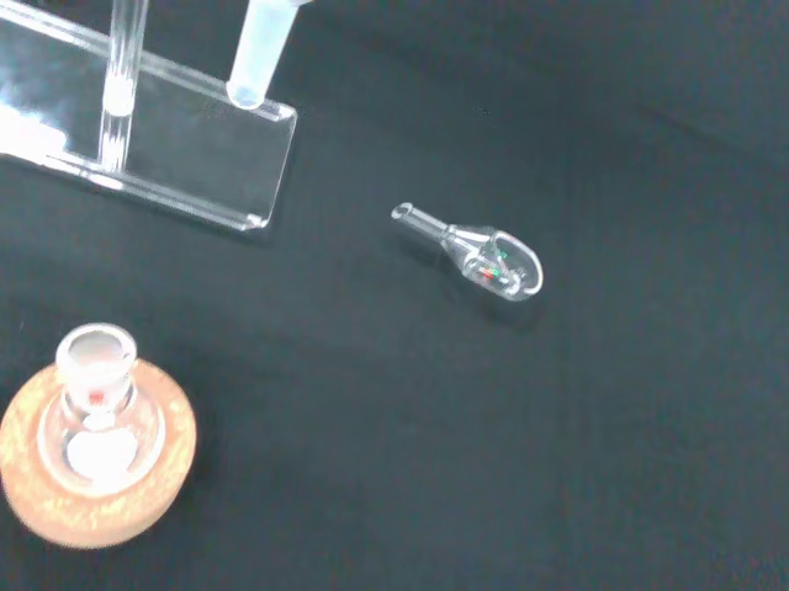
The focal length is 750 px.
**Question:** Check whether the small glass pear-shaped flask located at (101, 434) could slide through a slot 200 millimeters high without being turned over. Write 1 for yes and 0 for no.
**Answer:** 1

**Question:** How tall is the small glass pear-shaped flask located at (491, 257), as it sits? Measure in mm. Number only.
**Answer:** 21

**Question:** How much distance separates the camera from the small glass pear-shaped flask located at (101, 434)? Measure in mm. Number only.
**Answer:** 316

